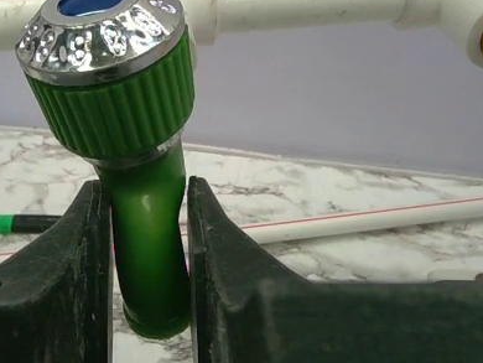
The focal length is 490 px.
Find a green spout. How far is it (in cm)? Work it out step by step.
Pixel: (147, 192)
Endpoints: (140, 165), (173, 334)
Size in pixels = sqrt((173 - 140)^2 + (334 - 165)^2) = 172 px
Actual size ≈ 4.4 cm
Distance = focal length * actual size / size in pixels = 490 * 4.4 / 172 = 12.5 cm
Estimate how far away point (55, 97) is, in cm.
10.4
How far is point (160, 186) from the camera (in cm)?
12.2
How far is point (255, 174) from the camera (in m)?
0.707
